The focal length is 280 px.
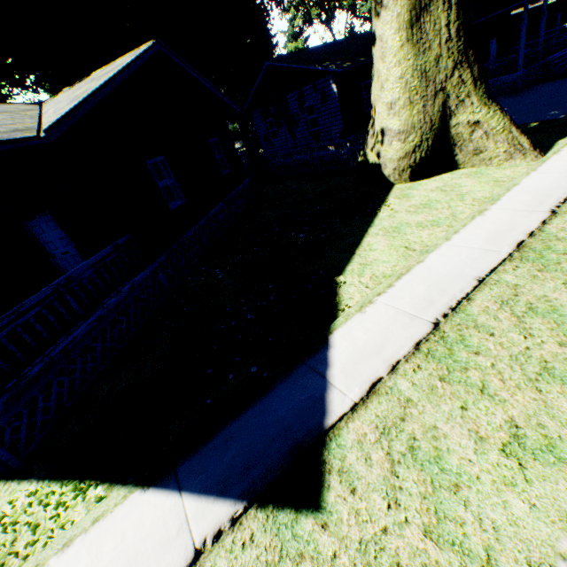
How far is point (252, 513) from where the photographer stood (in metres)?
2.91

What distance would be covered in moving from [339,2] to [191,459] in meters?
70.9

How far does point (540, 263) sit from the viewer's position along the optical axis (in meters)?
4.57

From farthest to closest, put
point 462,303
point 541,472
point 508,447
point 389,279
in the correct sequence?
1. point 389,279
2. point 462,303
3. point 508,447
4. point 541,472

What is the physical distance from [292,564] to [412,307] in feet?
11.9

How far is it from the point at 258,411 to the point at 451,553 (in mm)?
2415

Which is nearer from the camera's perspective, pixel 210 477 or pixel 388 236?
pixel 210 477

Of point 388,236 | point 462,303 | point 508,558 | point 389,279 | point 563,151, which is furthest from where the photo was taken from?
point 563,151

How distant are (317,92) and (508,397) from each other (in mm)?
19164

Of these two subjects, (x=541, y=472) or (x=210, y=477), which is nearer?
(x=541, y=472)

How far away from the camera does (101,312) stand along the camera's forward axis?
6.26 m

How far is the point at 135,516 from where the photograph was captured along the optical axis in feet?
10.8

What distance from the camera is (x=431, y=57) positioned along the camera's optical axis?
27.7 feet

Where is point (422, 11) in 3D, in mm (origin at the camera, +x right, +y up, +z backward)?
(3955, 7745, -8086)

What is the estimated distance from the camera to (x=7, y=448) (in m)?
4.53

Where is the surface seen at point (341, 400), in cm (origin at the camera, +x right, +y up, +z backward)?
(75, -152, -367)

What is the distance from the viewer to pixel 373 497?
2.70m

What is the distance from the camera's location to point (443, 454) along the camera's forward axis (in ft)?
9.23

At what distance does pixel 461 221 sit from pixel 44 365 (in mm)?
9103

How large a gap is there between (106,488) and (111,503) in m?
0.39

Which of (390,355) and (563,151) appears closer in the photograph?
(390,355)

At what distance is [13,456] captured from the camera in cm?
452

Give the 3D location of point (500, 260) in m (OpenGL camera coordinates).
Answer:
(3.78, 0.39, -4.95)
